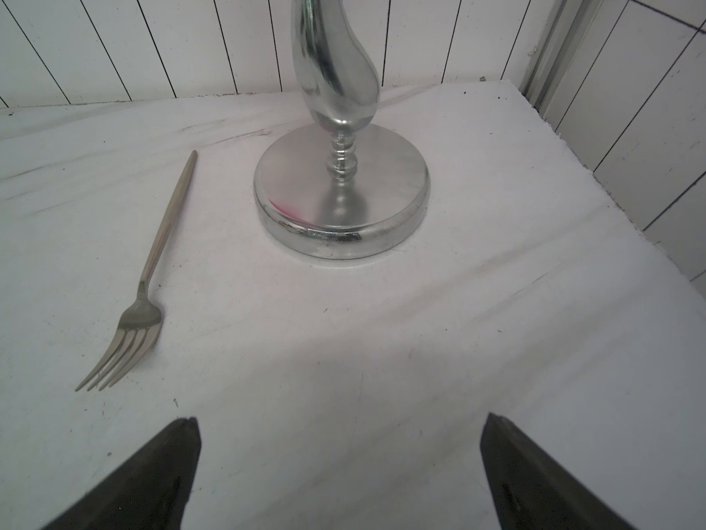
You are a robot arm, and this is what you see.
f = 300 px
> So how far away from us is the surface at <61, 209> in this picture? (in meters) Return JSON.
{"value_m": 0.249}
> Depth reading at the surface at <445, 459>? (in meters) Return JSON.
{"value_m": 0.151}
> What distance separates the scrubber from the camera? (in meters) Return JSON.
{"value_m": null}
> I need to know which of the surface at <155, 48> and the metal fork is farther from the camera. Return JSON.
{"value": "surface at <155, 48>"}
